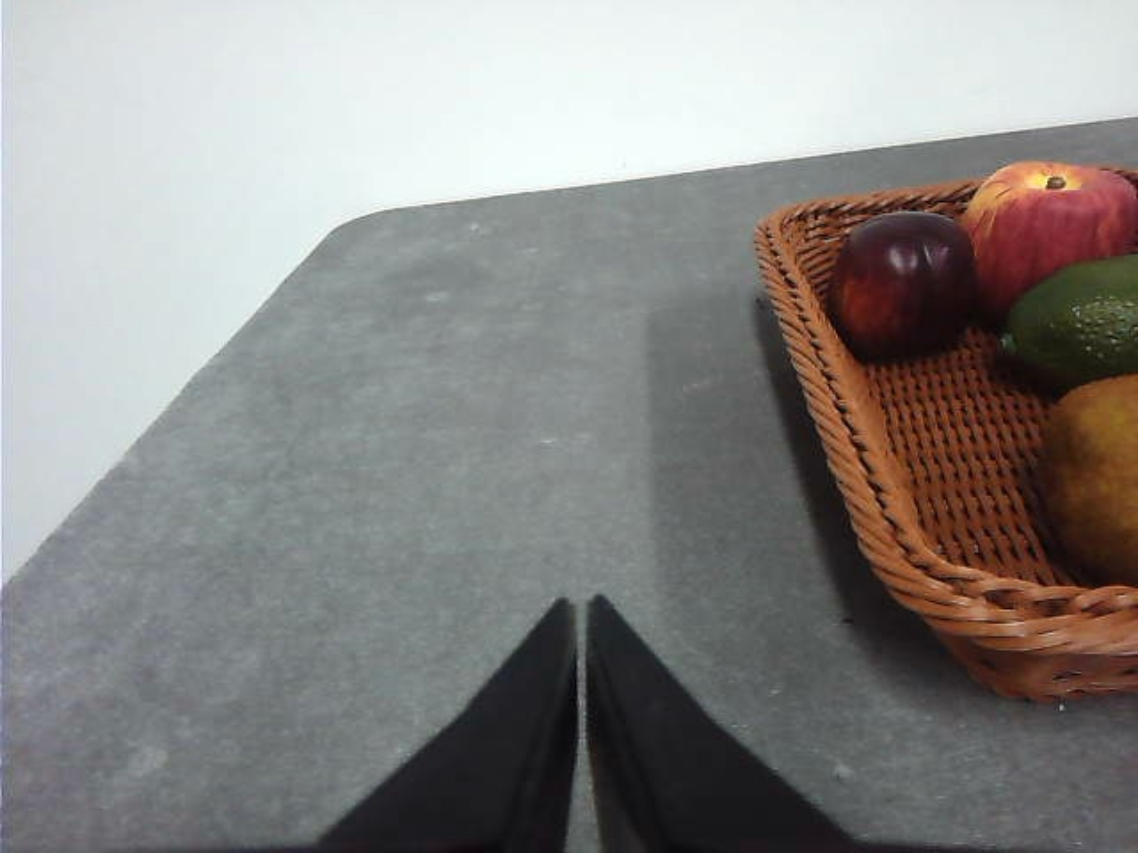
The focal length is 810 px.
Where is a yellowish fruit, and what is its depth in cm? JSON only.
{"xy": [1089, 478], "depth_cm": 24.2}
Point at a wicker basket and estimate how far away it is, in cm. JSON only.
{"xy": [889, 534], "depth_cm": 21.4}
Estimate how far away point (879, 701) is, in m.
0.24
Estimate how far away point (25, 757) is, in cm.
26.1
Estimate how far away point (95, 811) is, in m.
0.24
